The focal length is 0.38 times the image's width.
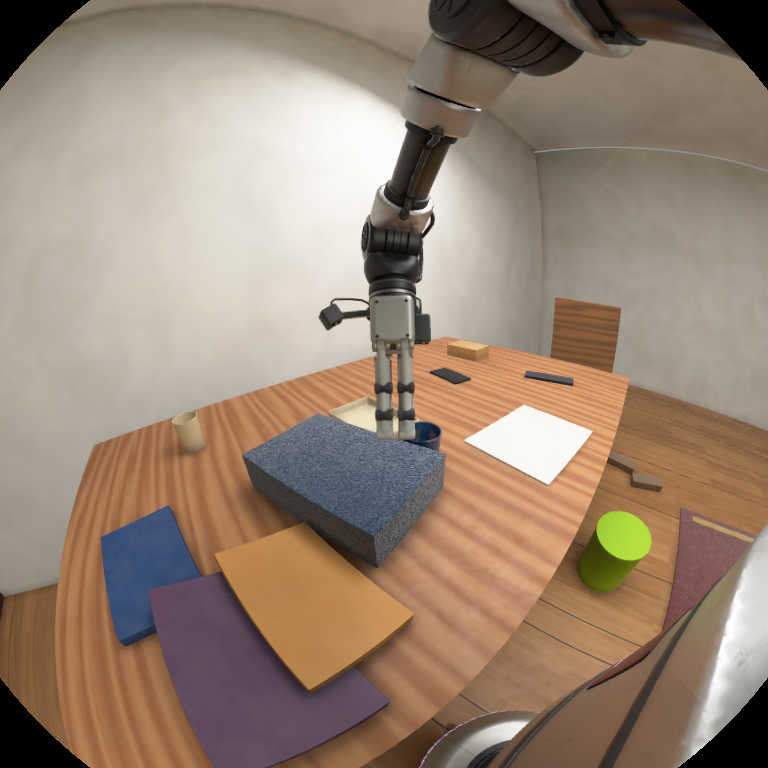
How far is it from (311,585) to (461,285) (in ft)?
7.374

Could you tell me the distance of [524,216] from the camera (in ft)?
8.834

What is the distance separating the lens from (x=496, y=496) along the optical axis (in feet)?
1.772

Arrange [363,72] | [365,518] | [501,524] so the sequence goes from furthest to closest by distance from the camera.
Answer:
[363,72]
[501,524]
[365,518]

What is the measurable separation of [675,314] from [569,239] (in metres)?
1.640

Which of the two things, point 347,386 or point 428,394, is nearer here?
point 428,394

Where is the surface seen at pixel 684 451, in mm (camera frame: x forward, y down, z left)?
(1446, 561, -2496)

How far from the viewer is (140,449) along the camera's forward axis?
71.9 cm

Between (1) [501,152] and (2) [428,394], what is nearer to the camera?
(2) [428,394]

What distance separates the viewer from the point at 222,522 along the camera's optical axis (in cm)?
48.7

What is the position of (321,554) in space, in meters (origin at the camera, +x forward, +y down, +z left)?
(0.405, 0.273, 0.100)

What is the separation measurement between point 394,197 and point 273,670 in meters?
0.576

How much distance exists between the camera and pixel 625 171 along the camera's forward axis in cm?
192.3

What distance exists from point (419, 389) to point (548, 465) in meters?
0.583

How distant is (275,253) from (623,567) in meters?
2.032

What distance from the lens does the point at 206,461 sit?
2.247 feet

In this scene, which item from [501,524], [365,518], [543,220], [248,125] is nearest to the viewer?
[365,518]

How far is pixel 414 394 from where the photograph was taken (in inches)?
41.42

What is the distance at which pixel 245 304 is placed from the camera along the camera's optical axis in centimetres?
119.0

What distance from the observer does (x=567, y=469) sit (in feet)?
1.907

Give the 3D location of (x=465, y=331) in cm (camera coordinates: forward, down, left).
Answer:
(235.6, -44.1, -68.4)

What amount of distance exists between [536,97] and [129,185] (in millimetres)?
3125

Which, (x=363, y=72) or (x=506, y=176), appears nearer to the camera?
(x=363, y=72)
